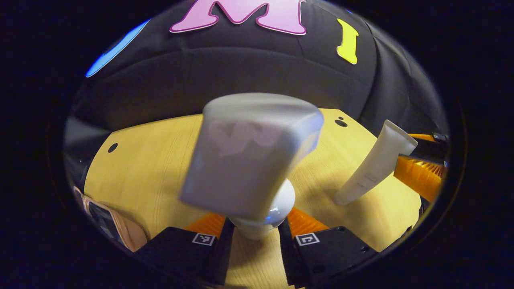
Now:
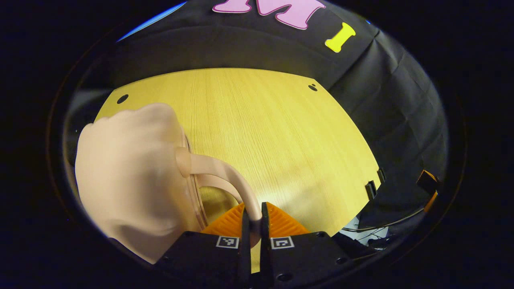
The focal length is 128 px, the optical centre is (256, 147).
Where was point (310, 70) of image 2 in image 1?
[331, 98]
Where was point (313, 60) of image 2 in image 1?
[332, 82]
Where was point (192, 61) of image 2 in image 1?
[177, 105]
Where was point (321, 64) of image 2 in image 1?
[343, 86]
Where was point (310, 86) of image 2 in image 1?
[337, 120]
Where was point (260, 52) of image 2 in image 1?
[259, 82]
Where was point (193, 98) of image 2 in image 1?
[166, 161]
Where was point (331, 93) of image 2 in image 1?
[361, 122]
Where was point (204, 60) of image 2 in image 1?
[190, 102]
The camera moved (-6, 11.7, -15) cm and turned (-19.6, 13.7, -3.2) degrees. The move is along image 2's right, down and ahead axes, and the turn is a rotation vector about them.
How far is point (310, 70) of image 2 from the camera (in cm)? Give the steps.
Match in image 1: (331, 98)
Lens distortion: too large to triangulate
Estimated depth ≈ 56.1 cm
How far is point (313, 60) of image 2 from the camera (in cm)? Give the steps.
Match in image 1: (332, 82)
Lens distortion: too large to triangulate
Estimated depth ≈ 47.2 cm
